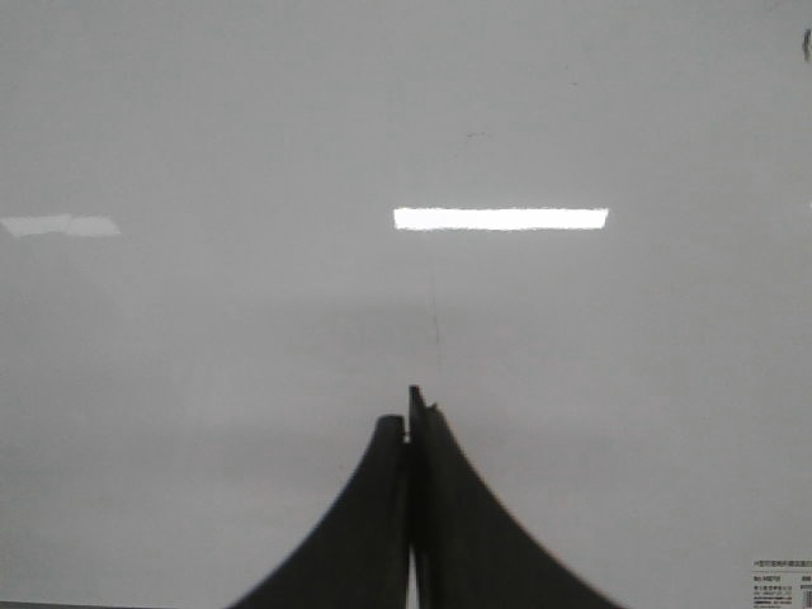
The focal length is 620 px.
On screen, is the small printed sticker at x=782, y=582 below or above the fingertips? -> The small printed sticker at x=782, y=582 appears below the fingertips in the image.
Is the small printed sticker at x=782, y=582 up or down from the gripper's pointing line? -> Move down.
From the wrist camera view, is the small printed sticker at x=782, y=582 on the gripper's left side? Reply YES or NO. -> NO.
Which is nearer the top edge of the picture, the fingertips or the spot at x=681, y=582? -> The fingertips are closer to the top edge than the spot at x=681, y=582.
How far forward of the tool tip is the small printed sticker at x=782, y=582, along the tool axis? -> Around 5.8 in to go.
